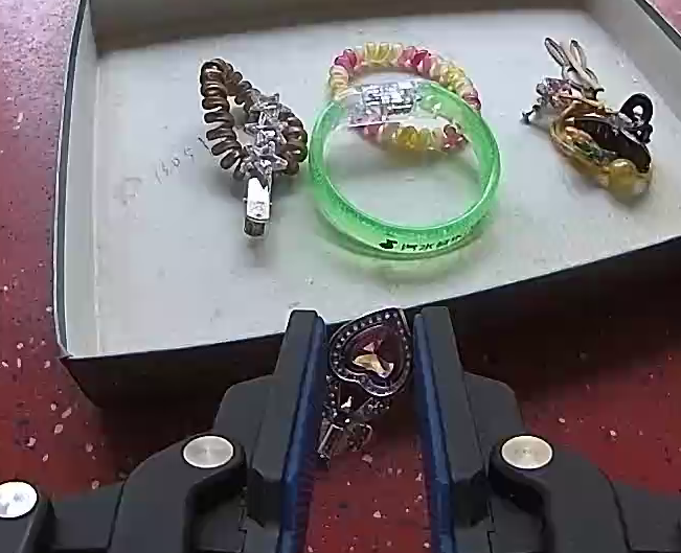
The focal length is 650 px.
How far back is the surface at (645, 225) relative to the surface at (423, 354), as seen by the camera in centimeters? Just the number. 14.2
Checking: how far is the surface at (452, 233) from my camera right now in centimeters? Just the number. 23.0
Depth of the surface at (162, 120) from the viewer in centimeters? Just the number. 27.0
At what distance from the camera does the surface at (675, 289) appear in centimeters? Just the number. 23.7
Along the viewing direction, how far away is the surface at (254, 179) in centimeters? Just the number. 23.7
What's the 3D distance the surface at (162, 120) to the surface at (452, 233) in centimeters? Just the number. 13.6
